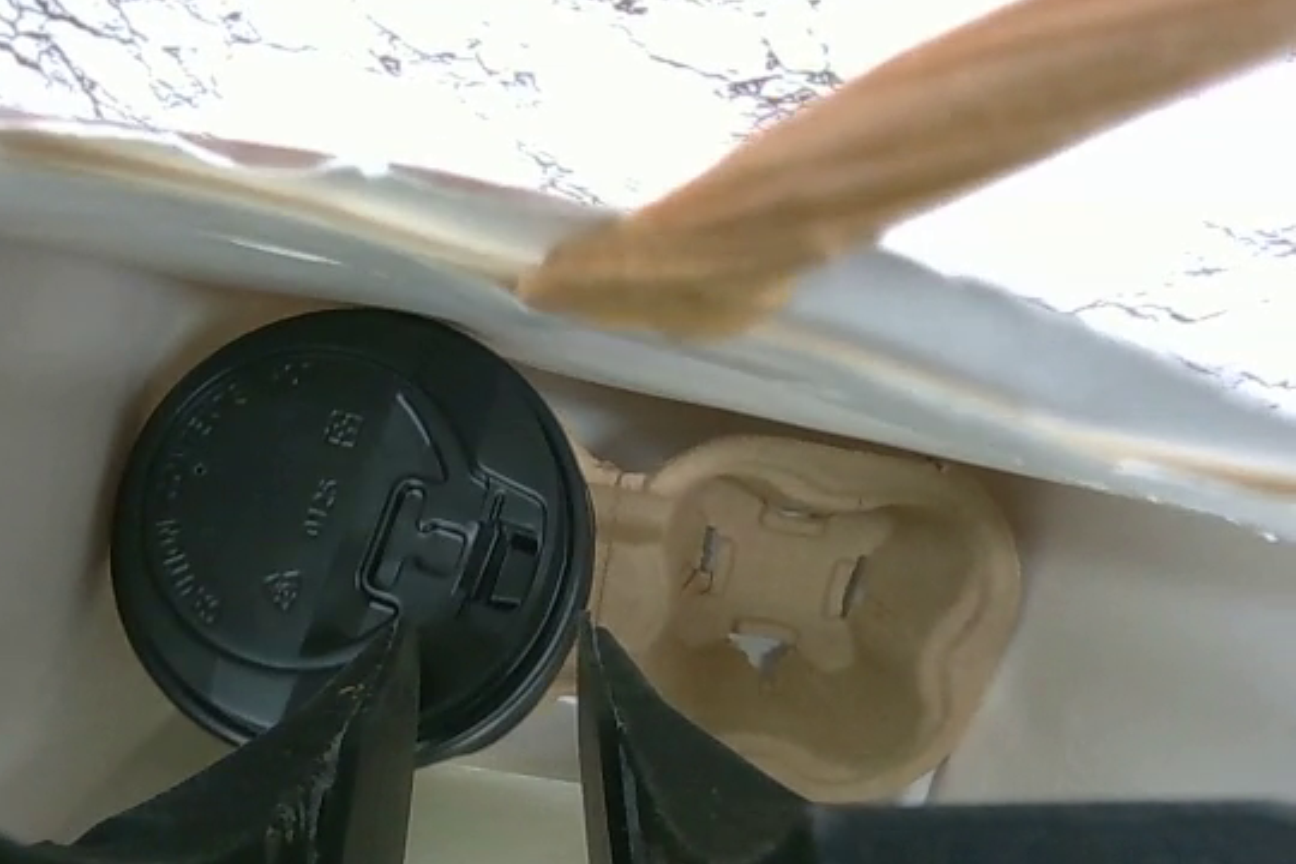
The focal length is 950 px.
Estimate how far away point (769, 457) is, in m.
0.261
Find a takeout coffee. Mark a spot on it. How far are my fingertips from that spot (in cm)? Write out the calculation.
Where the fingertips would meet: pixel (495, 653), depth ~ 14.9 cm
Takeout coffee: pixel (313, 524), depth ~ 17.3 cm
Ahead = object depth - fingertip depth = 17.3 - 14.9 = 2.4 cm
Right of the fingertips ~ -3.4 cm
Down from the fingertips ~ -2.0 cm
Distance = sqrt(ahead**2 + right**2 + down**2) = sqrt(2.4**2 + (-3.4)**2 + (-2.0)**2) = 4.6 cm
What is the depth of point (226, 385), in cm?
17.6
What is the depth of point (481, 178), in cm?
29.6
